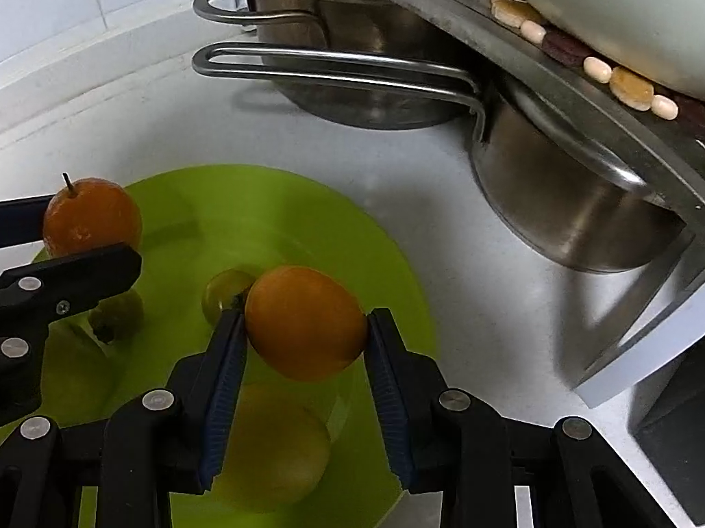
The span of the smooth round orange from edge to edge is 3.5 cm.
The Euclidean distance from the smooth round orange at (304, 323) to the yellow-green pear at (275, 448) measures 4.9 cm.
